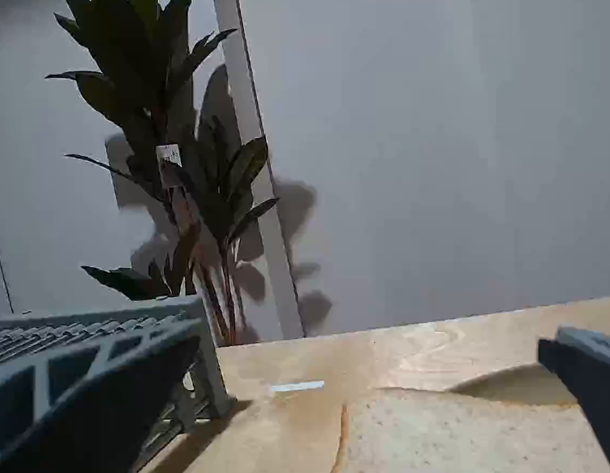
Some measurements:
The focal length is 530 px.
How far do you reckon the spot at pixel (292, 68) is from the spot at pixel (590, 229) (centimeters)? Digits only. 111
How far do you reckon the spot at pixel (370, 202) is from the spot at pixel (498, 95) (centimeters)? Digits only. 57
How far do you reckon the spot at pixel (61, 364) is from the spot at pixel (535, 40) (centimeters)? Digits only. 157
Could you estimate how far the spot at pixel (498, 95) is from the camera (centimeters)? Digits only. 144
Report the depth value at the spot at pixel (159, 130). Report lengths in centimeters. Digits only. 157
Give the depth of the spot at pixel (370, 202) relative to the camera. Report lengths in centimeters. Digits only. 179
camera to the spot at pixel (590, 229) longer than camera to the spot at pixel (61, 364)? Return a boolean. true
